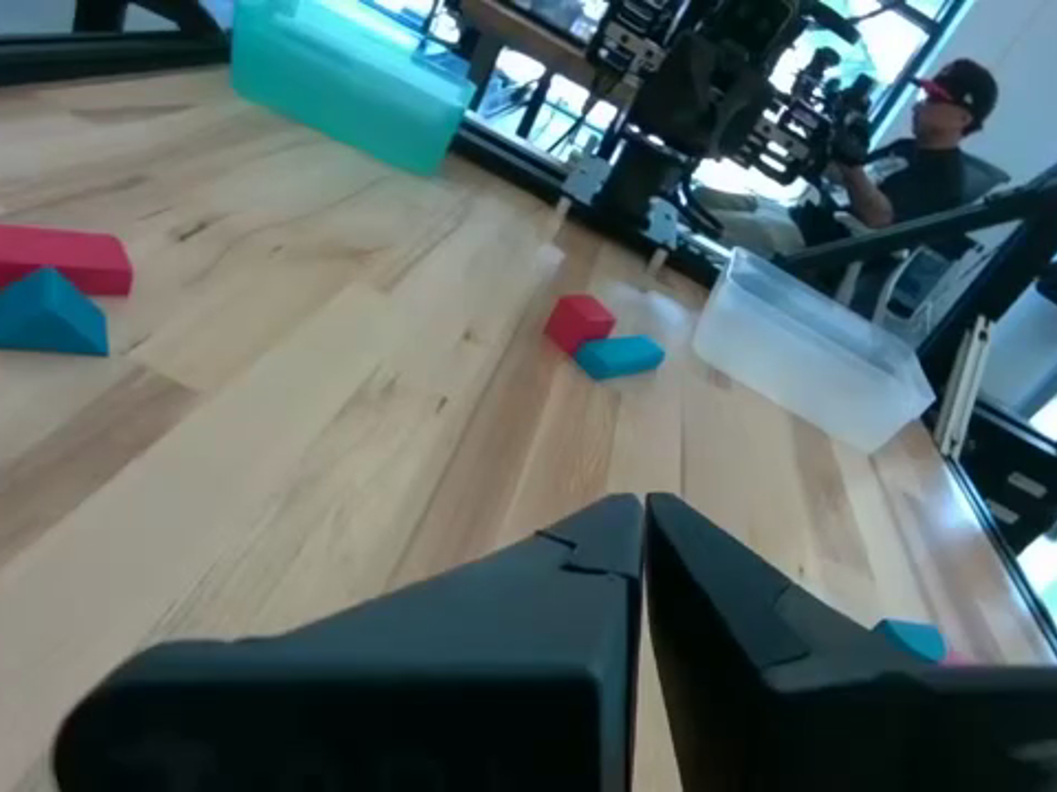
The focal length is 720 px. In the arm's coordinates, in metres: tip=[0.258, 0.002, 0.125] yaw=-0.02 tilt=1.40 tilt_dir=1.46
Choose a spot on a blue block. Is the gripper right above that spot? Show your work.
Blue block: pixel (42, 317)
Where the gripper would land: below the image
Gap right in the image ≈ -0.171 m
Gap up in the image ≈ 0.160 m
Image right, in the arm's axes = (cos(yaw), sin(yaw)) = (cos(-0.02), sin(-0.02)) = (1.000, -0.020)
Image up, in the arm's axes = (-sin(yaw), cos(yaw)) = (0.020, 1.000)
Move = gap right · image right + gap up · image up = -0.171 · (1.000, -0.020) + 0.160 · (0.020, 1.000) = (-0.168, 0.163) m
New position = tip + move = (0.258, 0.002) + (-0.168, 0.163) = (0.090, 0.165) m
Distance to move = √((-0.168)² + 0.163²) = 0.234 m
Lined up (within 0.02 m)? 0.234 ≥ 0.02, so no
